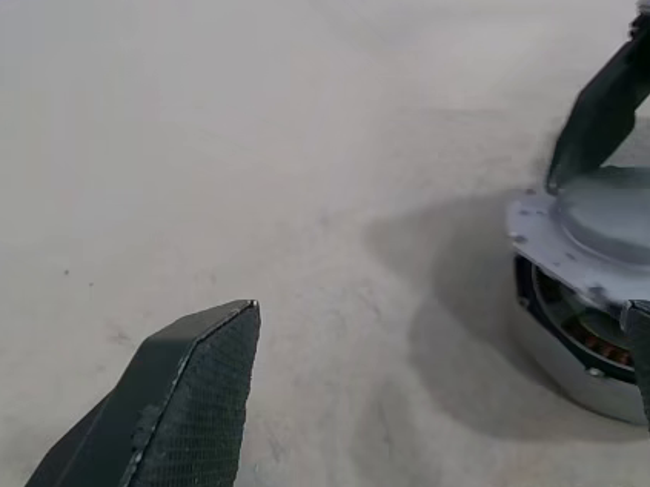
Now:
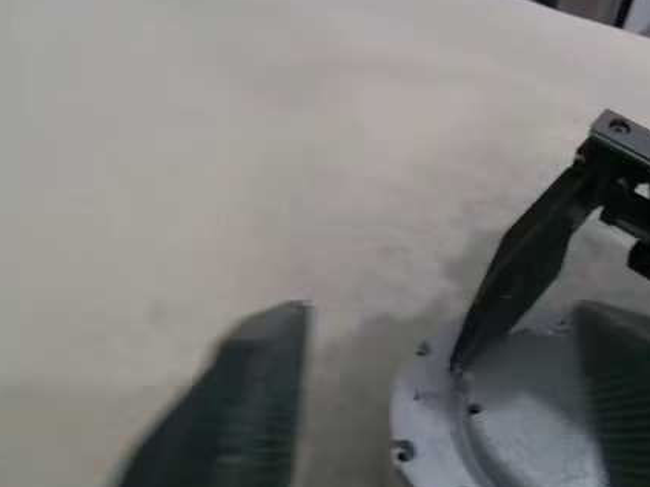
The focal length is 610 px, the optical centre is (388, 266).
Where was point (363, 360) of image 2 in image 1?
[481, 238]
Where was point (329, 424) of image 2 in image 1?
[461, 280]
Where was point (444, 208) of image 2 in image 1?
[536, 123]
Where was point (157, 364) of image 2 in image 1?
[330, 252]
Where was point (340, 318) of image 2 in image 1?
[460, 211]
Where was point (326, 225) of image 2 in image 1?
[439, 146]
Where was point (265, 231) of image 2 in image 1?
[391, 155]
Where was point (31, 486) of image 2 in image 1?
hidden
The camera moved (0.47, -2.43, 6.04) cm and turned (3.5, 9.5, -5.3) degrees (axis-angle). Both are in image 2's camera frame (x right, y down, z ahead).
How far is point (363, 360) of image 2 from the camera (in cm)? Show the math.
In image 1: (481, 238)
Lens distortion: small
With the camera's turn undone = (481, 238) rotated by (-3.5, -9.5, 5.3) degrees = (380, 279)
Parallax in y = 279 - 360 = -81 px
Pixels from centre = 279 - 266 = 13 px
Depth = (focal length * move down - pixels from centre * move ahead) / parallax = (610 * (-2.43) - 13 * 6.04) / (-81) = (-1482.3 - 78.52) / (-81) = -1560.82 / (-81) = 19.3 cm
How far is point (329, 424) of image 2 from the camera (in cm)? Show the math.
In image 1: (461, 280)
Lens distortion: small
With the camera's turn undone = (461, 280) rotated by (-3.5, -9.5, 5.3) degrees = (356, 319)
Parallax in y = 319 - 424 = -105 px
Pixels from centre = 319 - 266 = 53 px
Depth = (focal length * move down - pixels from centre * move ahead) / parallax = (610 * (-2.43) - 53 * 6.04) / (-105) = (-1482.3 - 320.12) / (-105) = -1802.42 / (-105) = 17.2 cm
